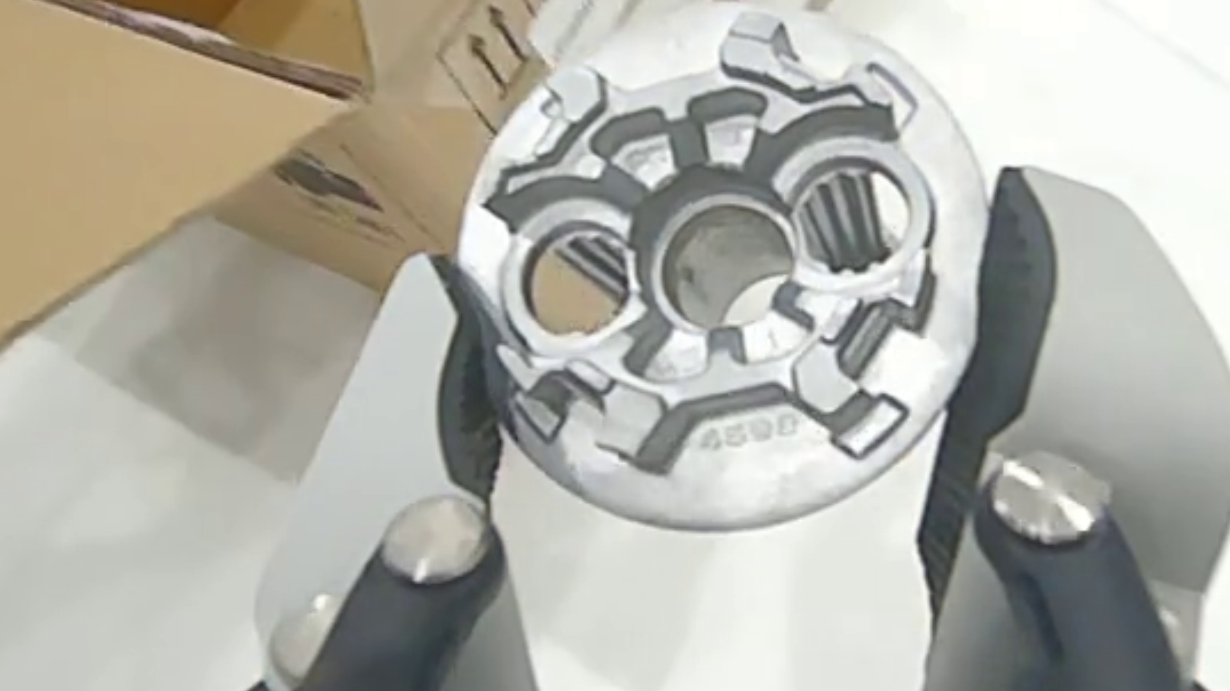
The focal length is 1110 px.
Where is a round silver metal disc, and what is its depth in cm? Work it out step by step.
Pixel: (724, 239)
Edges: (662, 17), (806, 511)
Apparent size = √((806 − 662)² + (511 − 17)²) = 515 px
True size ≈ 5.0 cm
Depth = focal length × true size / apparent size = 1110 × 5.0 / 515 = 10.8 cm
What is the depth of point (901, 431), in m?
0.101
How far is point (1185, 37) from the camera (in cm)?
40.7
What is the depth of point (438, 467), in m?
0.093
